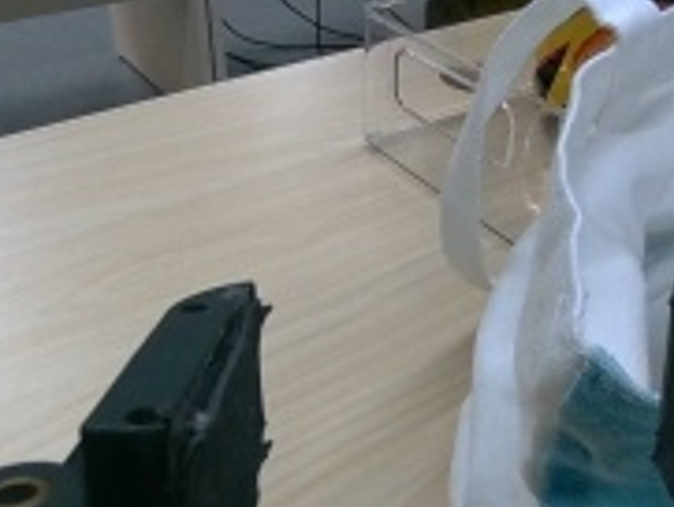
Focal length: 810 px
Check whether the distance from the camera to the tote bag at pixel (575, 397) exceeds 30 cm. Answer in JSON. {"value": false}
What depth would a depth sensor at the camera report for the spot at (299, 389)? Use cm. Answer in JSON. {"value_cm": 30.3}
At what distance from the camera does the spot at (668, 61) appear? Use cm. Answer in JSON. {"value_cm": 24.6}
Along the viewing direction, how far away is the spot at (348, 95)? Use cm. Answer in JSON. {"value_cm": 51.5}
